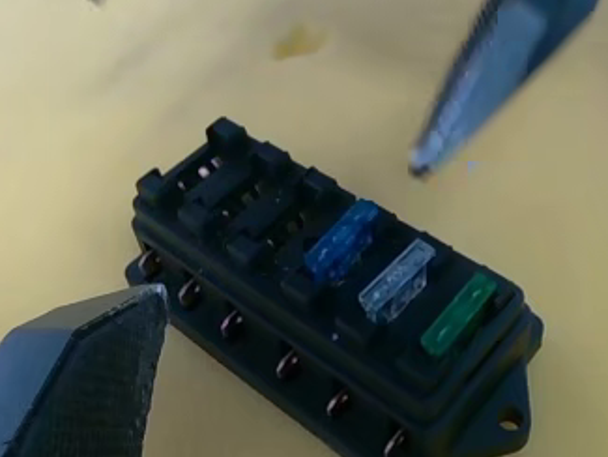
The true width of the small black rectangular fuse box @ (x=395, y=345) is 50mm.
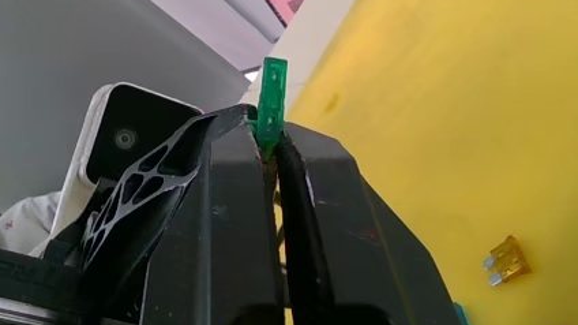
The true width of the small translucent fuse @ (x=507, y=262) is 17mm.
